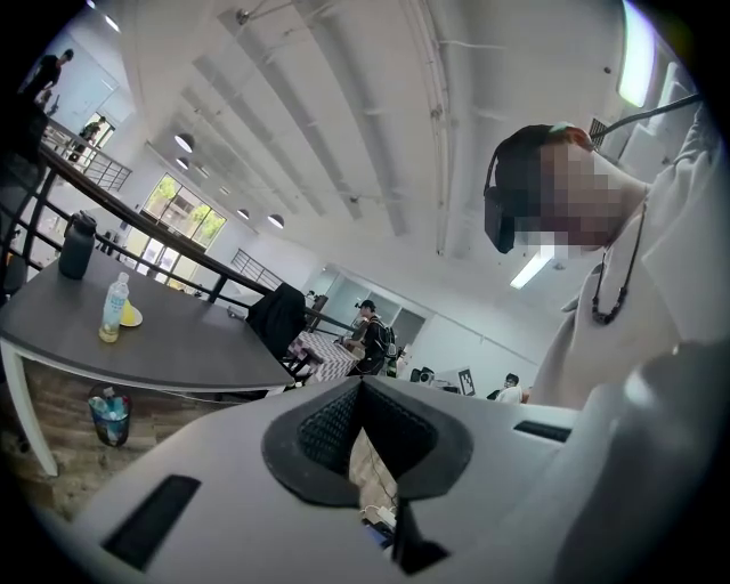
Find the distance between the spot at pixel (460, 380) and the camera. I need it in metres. 0.263
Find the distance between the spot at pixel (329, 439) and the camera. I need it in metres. 0.071
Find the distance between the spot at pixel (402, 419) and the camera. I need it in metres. 0.071
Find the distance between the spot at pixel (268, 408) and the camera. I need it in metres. 0.063
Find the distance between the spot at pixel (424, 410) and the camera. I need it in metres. 0.067
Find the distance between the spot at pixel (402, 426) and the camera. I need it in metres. 0.069
